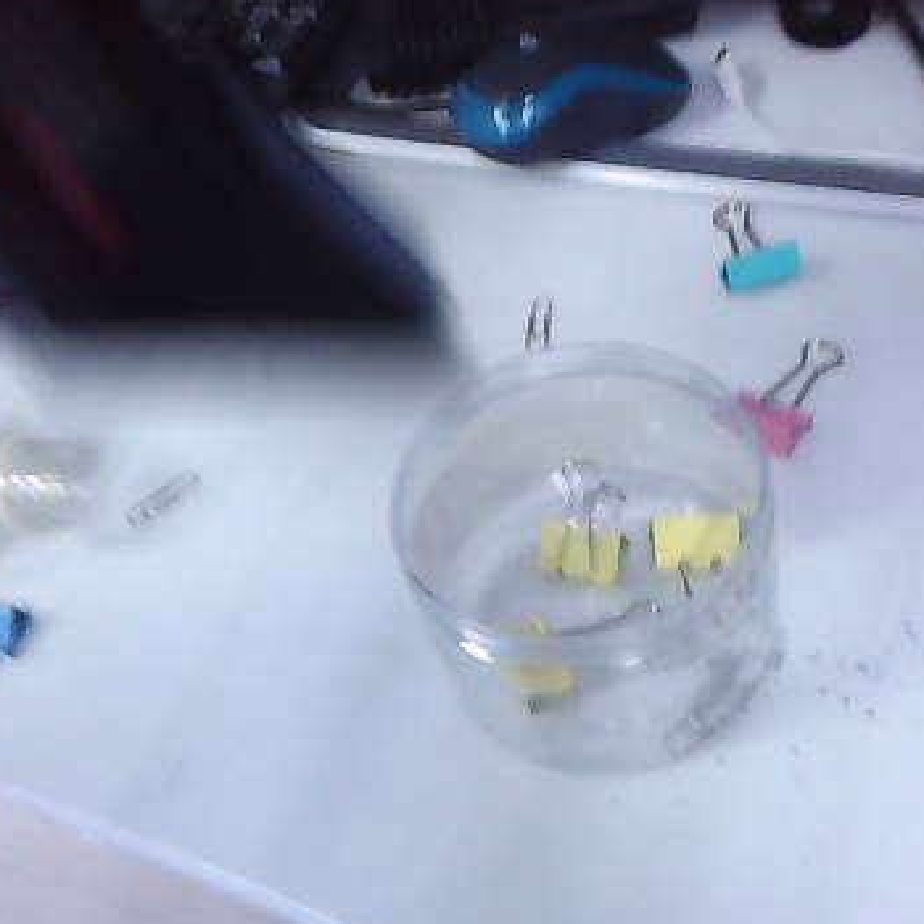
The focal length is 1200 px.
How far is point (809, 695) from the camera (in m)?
0.33
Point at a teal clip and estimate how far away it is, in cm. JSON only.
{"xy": [756, 260], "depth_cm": 41.6}
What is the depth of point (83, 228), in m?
0.20
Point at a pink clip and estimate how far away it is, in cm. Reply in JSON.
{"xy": [782, 410], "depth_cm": 38.5}
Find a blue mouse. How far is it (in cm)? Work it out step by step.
Location: (571, 93)
Opposite edges: (453, 114), (691, 82)
Span in the image = sqrt((691 - 453)**2 + (114 - 82)**2) = 240 px
True span ~ 9.6 cm
Distance from the camera = focal length * true span / span in the image = 1200 * 9.6 / 240 = 48.0 cm
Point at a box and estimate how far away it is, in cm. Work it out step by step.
Location: (690, 423)
Opposite edges: (574, 347), (593, 769)
Span in the image = sqrt((593 - 574)**2 + (769 - 347)**2) = 422 px
True span ~ 11.7 cm
Distance from the camera = focal length * true span / span in the image = 1200 * 11.7 / 422 = 33.3 cm
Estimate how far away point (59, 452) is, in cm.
44.7
